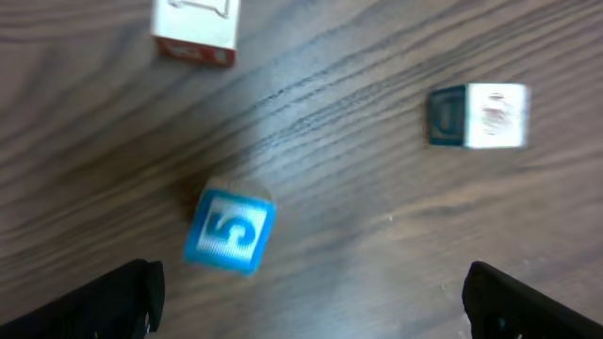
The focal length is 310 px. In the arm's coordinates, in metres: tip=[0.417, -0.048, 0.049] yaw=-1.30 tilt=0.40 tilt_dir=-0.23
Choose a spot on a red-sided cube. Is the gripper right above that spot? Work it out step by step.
Red-sided cube: at (196, 27)
Where the gripper would land: (276, 225)
Gap right in the image ≈ -0.033 m
Gap up in the image ≈ 0.082 m
Image right, in the arm's axes = (cos(yaw), sin(yaw)) = (cos(-1.30), sin(-1.30)) = (0.267, -0.964)
Image up, in the arm's axes = (-sin(yaw), cos(yaw)) = (0.964, 0.267)
Move = gap right × image right + gap up × image up = -0.033 × (0.267, -0.964) + 0.082 × (0.964, 0.267) = (0.070, 0.054) m
Goal = tip + move = (0.417, -0.048) + (0.070, 0.054) = (0.487, 0.006) m
Distance to move = √(0.070² + 0.054²) = 0.088 m
Lined up (within 0.02 m)? 0.088 ≥ 0.02, so no
